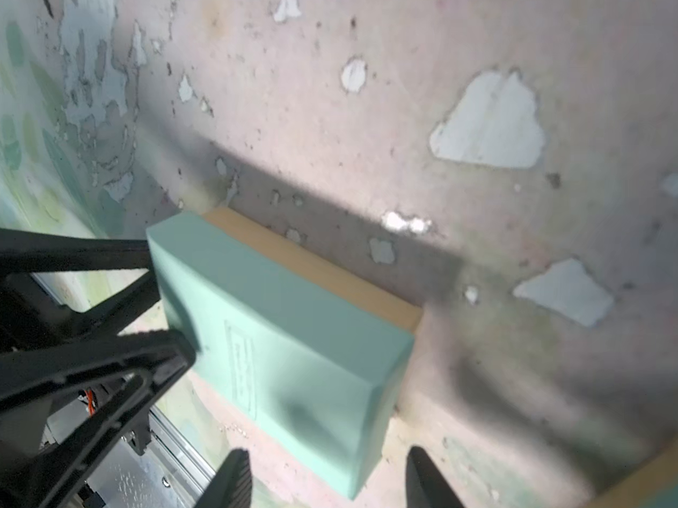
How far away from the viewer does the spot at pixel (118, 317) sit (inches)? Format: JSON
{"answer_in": 5.6}

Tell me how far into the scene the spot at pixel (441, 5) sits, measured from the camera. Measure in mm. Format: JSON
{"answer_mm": 71}

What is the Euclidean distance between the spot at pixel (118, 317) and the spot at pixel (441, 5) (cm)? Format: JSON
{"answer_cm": 14.8}

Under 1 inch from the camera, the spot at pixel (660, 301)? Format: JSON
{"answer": false}

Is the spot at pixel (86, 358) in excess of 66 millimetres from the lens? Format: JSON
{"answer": true}

